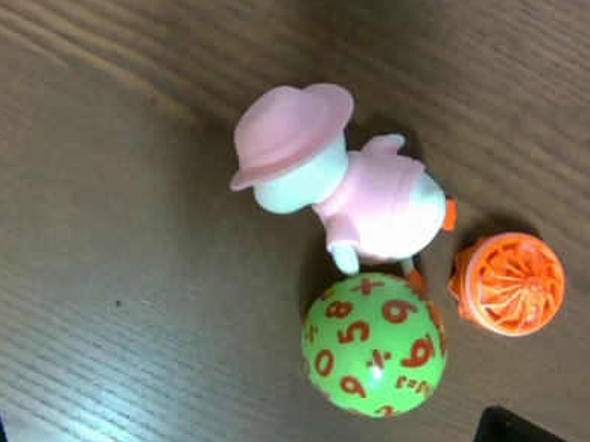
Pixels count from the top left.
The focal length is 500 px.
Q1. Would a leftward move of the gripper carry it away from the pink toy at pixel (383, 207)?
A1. yes

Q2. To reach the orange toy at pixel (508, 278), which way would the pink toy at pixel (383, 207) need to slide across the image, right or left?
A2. right

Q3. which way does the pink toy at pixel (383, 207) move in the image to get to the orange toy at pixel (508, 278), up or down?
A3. down

